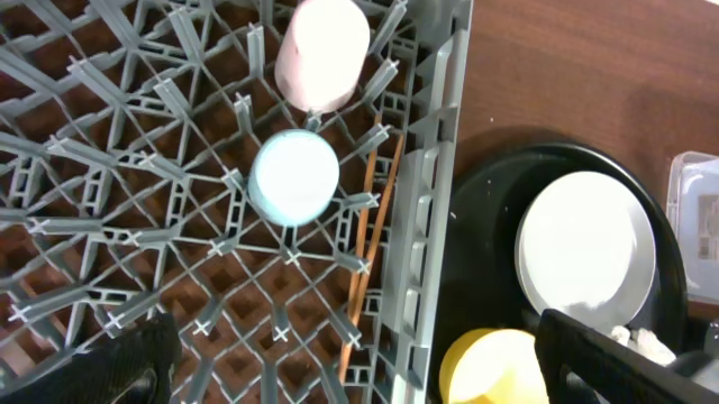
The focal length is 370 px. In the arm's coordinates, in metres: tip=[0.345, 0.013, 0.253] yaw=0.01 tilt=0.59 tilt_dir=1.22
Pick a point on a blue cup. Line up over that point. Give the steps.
Blue cup: pixel (294, 177)
Where the gripper would land: (295, 262)
Gap right in the image ≈ -0.008 m
Gap up in the image ≈ 0.063 m
Image right, in the arm's axes = (cos(yaw), sin(yaw)) = (cos(0.01), sin(0.01)) = (1.000, 0.010)
Image up, in the arm's axes = (-sin(yaw), cos(yaw)) = (-0.010, 1.000)
Move = gap right × image right + gap up × image up = -0.008 × (1.000, 0.010) + 0.063 × (-0.010, 1.000) = (-0.009, 0.063) m
Target = tip + move = (0.345, 0.013) + (-0.009, 0.063) = (0.336, 0.076) m
Length of the move = √((-0.009)² + 0.063²) = 0.064 m
Lined up before the move (within 0.02 m)? 0.064 ≥ 0.02, so no
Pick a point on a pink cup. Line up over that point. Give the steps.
Pink cup: pixel (324, 46)
Where the gripper would land: (295, 262)
Gap right in the image ≈ 0.009 m
Gap up in the image ≈ 0.158 m
Image right, in the arm's axes = (cos(yaw), sin(yaw)) = (cos(0.01), sin(0.01)) = (1.000, 0.010)
Image up, in the arm's axes = (-sin(yaw), cos(yaw)) = (-0.010, 1.000)
Move = gap right × image right + gap up × image up = 0.009 × (1.000, 0.010) + 0.158 × (-0.010, 1.000) = (0.007, 0.158) m
Target = tip + move = (0.345, 0.013) + (0.007, 0.158) = (0.352, 0.171) m
Length of the move = √(0.007² + 0.158²) = 0.158 m
Lined up before the move (within 0.02 m)? 0.158 ≥ 0.02, so no
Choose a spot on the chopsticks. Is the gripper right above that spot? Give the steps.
Chopsticks: pixel (376, 239)
Where the gripper would land: (295, 262)
Gap right in the image ≈ 0.075 m
Gap up in the image ≈ 0.021 m
Image right, in the arm's axes = (cos(yaw), sin(yaw)) = (cos(0.01), sin(0.01)) = (1.000, 0.010)
Image up, in the arm's axes = (-sin(yaw), cos(yaw)) = (-0.010, 1.000)
Move = gap right × image right + gap up × image up = 0.075 × (1.000, 0.010) + 0.021 × (-0.010, 1.000) = (0.075, 0.022) m
Target = tip + move = (0.345, 0.013) + (0.075, 0.022) = (0.420, 0.035) m
Length of the move = √(0.075² + 0.022²) = 0.078 m
Lined up (within 0.02 m)? 0.078 ≥ 0.02, so no
